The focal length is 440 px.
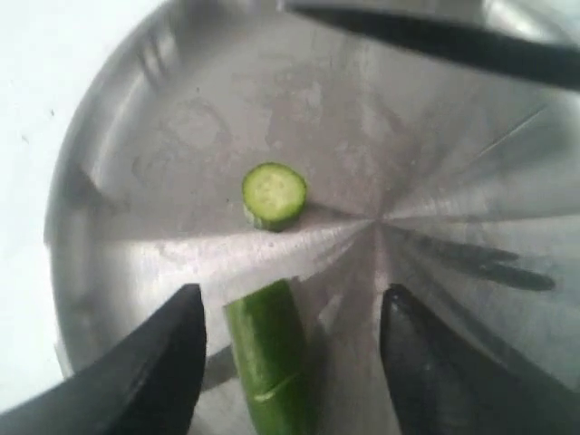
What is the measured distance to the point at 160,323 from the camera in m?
0.09

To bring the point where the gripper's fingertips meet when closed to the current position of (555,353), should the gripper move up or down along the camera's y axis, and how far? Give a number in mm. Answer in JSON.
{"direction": "down", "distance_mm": 30}

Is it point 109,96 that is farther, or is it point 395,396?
point 109,96

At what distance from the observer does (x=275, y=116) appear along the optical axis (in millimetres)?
203

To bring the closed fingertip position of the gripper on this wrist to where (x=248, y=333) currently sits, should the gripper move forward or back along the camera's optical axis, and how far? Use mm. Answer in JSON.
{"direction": "forward", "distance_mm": 27}

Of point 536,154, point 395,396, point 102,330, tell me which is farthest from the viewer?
point 536,154

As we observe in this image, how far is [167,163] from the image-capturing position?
0.19 m

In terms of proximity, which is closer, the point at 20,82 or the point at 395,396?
the point at 395,396

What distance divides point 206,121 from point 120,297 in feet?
0.27

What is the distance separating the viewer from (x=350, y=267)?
18.3 centimetres

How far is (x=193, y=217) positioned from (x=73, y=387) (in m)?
0.12

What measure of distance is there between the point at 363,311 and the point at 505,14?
6.34 inches

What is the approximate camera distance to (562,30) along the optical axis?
0.23 metres

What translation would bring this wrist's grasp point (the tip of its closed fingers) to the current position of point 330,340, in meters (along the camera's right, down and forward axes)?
(0.015, 0.024, 0.054)

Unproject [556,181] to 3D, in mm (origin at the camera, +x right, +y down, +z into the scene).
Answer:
(120, -7, 202)

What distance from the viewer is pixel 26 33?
0.21 m

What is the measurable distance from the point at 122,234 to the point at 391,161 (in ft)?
0.39

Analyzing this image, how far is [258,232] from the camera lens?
0.18 meters

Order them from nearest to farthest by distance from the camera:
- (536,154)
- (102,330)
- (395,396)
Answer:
(395,396), (102,330), (536,154)

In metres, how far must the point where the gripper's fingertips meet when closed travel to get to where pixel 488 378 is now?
0.06

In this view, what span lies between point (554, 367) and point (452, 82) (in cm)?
13.1

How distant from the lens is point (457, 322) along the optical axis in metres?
0.18

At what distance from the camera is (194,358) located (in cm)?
10.4

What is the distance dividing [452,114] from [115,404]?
0.19 meters

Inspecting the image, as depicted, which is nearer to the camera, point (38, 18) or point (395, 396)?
point (395, 396)

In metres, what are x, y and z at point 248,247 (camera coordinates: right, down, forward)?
(-0.016, 0.021, 0.182)

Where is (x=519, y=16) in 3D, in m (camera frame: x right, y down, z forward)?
(0.113, -0.088, 0.221)
